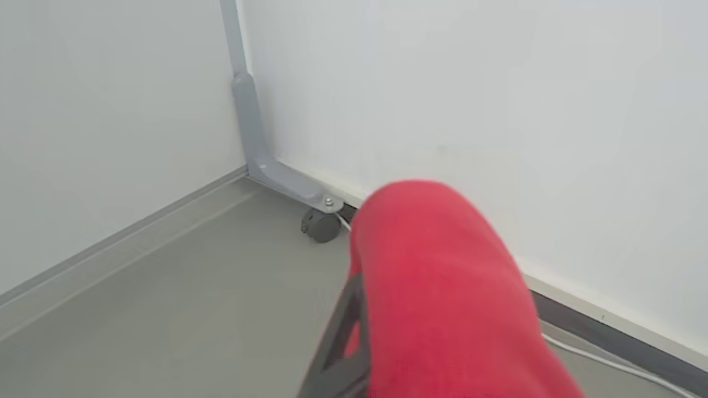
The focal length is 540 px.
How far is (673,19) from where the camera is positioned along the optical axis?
0.49 metres

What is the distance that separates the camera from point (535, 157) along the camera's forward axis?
0.66 m

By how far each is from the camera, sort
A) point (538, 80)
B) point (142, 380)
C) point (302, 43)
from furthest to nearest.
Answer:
point (302, 43) → point (142, 380) → point (538, 80)

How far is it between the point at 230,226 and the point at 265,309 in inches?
9.01

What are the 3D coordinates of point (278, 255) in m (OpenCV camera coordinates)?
(-0.128, 0.097, 0.905)

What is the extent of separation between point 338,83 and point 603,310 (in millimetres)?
497

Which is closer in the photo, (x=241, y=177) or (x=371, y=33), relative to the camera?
(x=371, y=33)

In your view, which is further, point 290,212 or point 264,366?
point 290,212

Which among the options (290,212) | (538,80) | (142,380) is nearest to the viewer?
(538,80)

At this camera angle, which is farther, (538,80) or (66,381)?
(66,381)

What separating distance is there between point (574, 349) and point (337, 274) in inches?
14.51

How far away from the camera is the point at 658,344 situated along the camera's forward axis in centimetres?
64.5

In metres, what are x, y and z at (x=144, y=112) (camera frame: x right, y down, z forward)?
(-0.310, -0.126, 0.819)

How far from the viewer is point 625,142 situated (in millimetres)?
576

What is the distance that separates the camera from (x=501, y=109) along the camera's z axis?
664 millimetres

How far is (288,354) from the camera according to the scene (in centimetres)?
72.8

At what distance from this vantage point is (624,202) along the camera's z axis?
608 millimetres

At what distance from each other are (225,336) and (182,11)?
47.5cm

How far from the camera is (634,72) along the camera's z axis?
1.767 ft

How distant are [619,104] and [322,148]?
0.50m

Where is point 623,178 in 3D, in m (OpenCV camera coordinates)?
(0.303, -0.023, 0.596)

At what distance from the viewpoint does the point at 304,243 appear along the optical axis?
36.71 inches

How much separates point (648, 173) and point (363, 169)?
1.440ft
